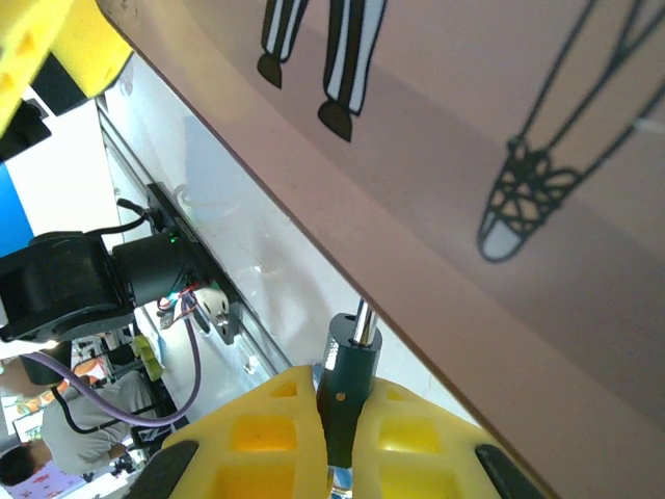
Input: Which one is less deep in the scene, the spot at pixel 432,99 or the small key at pixel 348,359?
Output: I'd say the spot at pixel 432,99.
Input: Measured from the camera, is the spot at pixel 435,392 farther than the spot at pixel 64,251? Yes or no?
Output: no
Input: Looking at this photo, what's the depth of the spot at pixel 280,266? No need to be exact.
Output: Estimated at 10 inches.
Input: Please tell me the depth of the spot at pixel 297,458 as seen from the camera. No need to be exact.
Output: I'd estimate 2 inches.
Input: am i right that the spot at pixel 170,443 is further from camera than the spot at pixel 441,391
Yes or no?
Output: no
Input: Please determine how far apart the small key at pixel 348,359 and the spot at pixel 441,391 are. No need to be exact.
Output: 4 inches
